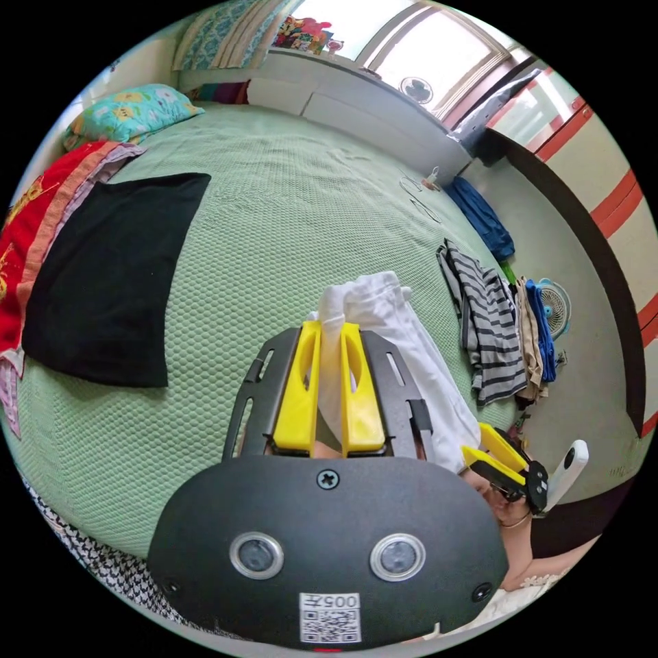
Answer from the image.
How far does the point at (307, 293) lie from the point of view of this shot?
24.4cm

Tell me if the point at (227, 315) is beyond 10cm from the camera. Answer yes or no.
Yes

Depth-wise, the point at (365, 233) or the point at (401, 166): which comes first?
The point at (365, 233)

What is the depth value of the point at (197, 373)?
16.0cm

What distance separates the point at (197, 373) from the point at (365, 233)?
36.8cm

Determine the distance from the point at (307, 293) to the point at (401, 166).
133.3cm

